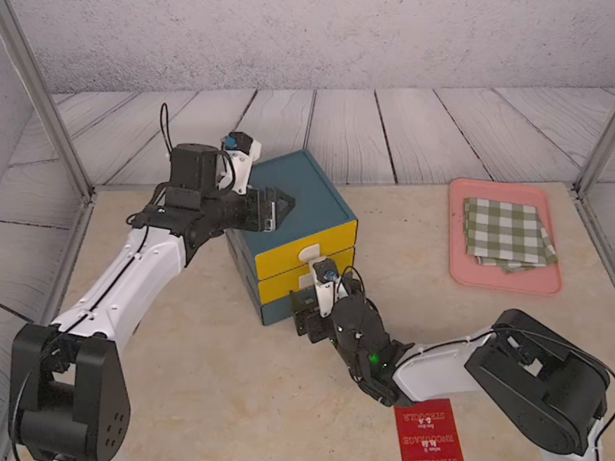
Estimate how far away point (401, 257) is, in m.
1.110
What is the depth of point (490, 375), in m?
0.525
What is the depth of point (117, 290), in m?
0.539
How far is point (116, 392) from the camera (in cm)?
49.1
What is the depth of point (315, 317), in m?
0.844
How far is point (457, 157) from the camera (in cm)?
121.5
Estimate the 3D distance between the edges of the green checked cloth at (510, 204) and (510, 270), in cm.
16.5
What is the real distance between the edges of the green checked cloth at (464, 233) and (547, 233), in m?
0.177
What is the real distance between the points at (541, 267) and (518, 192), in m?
0.221
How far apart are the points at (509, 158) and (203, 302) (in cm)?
76.1
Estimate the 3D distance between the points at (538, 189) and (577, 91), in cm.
24.4
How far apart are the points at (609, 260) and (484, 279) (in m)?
0.322
